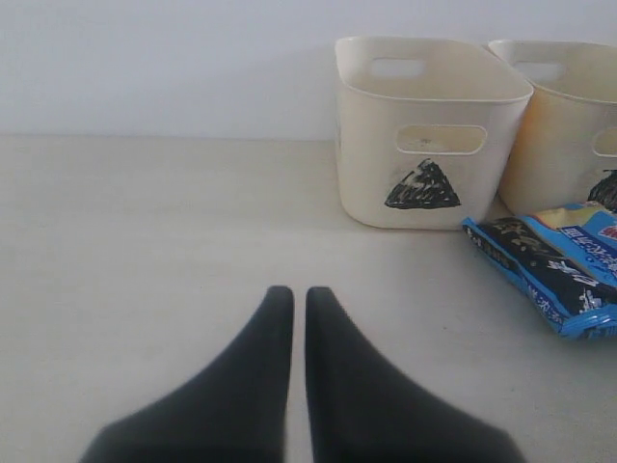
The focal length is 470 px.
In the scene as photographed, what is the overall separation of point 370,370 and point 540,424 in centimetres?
27.7

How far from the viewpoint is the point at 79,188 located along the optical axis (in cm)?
53.5

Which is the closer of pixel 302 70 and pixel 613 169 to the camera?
pixel 613 169

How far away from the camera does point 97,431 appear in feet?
0.93

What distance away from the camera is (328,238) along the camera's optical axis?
0.46 metres

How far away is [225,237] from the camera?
459 millimetres

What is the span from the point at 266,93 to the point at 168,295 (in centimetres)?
34.0

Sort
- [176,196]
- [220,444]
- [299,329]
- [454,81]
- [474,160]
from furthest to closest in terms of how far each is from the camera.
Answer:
[454,81]
[176,196]
[474,160]
[299,329]
[220,444]

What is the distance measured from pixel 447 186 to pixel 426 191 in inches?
0.77

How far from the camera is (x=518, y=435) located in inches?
11.34

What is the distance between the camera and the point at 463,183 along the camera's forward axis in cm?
44.2

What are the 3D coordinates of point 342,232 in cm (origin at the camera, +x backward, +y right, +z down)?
(-47.2, 3.6, 2.2)

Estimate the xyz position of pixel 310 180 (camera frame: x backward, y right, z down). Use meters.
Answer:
(-0.567, 0.006, -0.035)

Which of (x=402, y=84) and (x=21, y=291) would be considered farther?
(x=402, y=84)

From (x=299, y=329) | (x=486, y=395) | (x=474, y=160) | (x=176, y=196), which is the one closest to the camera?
(x=299, y=329)

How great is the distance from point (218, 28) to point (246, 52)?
4.3 cm

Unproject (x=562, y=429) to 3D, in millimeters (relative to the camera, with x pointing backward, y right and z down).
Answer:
(-292, 156, 134)

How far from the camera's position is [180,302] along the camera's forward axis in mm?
381

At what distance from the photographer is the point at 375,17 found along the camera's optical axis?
0.59 meters

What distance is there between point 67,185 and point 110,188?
5.0cm

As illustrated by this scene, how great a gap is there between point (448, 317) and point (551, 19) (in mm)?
436

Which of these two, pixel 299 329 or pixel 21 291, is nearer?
pixel 299 329

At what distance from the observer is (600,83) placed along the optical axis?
23.56 inches
